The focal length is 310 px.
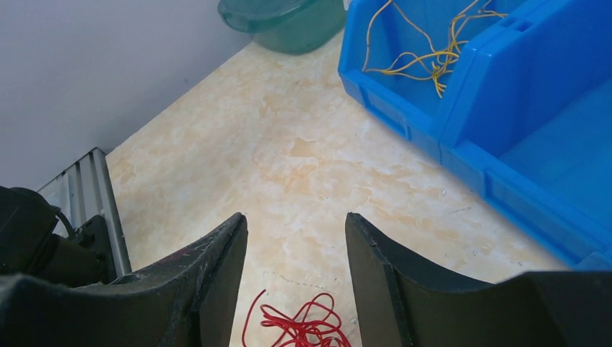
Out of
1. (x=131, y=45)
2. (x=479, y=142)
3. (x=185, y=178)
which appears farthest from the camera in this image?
(x=131, y=45)

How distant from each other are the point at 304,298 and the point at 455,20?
12.74 inches

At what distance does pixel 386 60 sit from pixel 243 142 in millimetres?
209

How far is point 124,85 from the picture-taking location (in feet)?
1.863

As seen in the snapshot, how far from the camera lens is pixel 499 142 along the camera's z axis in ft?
0.817

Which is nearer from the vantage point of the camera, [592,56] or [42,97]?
[592,56]

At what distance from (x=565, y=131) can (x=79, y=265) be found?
49.4 cm

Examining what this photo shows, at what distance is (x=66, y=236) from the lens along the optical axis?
43.1 cm

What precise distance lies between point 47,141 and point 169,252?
15.18 inches

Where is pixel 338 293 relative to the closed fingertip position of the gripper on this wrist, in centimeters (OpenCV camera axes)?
(3.1, 7.5, 10.5)

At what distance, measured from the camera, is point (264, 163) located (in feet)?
1.257

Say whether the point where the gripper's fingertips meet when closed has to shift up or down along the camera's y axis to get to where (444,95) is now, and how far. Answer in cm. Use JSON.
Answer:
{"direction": "up", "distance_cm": 7.8}

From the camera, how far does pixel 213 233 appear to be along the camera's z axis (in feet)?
0.376

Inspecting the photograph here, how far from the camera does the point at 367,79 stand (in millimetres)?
312

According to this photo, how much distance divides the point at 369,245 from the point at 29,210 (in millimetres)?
348

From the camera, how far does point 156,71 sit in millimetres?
586

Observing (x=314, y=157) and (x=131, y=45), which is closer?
(x=314, y=157)

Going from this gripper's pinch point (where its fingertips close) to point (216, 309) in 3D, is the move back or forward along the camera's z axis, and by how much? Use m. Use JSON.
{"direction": "back", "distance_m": 0.053}

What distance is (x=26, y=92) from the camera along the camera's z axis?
0.497 meters

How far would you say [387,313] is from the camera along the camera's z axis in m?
0.082

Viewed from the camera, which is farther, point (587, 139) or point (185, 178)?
point (185, 178)

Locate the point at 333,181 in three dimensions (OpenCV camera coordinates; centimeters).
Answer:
(2.9, 0.6, 32.5)

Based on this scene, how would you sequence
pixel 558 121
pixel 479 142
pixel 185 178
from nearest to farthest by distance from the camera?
pixel 479 142 → pixel 558 121 → pixel 185 178

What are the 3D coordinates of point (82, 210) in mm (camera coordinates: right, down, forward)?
(-347, 54, 479)

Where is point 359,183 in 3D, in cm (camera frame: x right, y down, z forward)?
(5.3, 0.8, 31.0)

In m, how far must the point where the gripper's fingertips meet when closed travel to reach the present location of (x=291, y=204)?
0.180

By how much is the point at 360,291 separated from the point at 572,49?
0.240 meters
